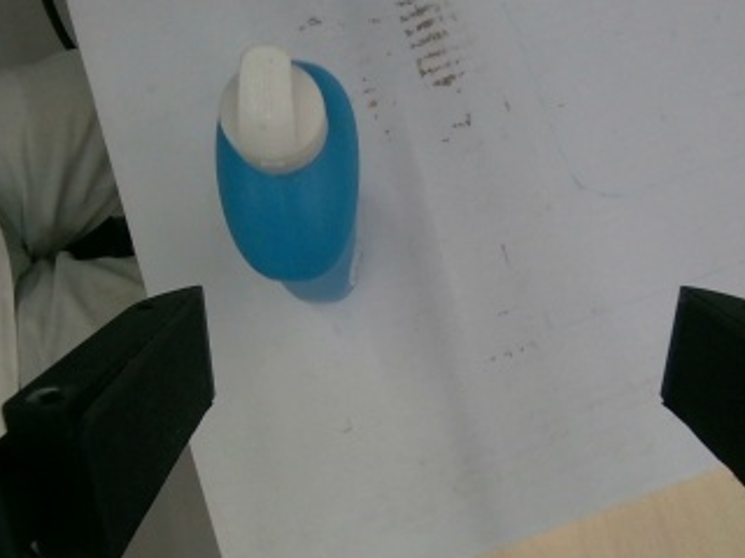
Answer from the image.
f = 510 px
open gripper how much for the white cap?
3.2 cm
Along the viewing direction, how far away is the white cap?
14.9 cm
